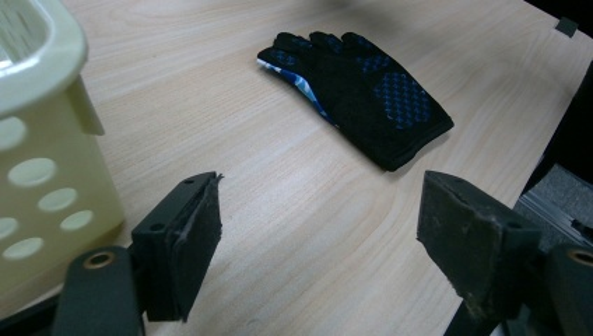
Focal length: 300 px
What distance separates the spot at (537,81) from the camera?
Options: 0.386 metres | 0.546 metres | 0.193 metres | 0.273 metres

0.273 metres

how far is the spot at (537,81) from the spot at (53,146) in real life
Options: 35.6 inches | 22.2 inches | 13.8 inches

13.8 inches

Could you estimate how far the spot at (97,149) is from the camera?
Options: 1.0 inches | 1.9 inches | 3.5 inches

3.5 inches

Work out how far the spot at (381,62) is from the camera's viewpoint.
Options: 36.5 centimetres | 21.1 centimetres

21.1 centimetres

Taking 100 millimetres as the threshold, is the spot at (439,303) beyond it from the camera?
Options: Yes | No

Yes

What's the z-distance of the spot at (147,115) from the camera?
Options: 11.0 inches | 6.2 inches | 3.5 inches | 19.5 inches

6.2 inches

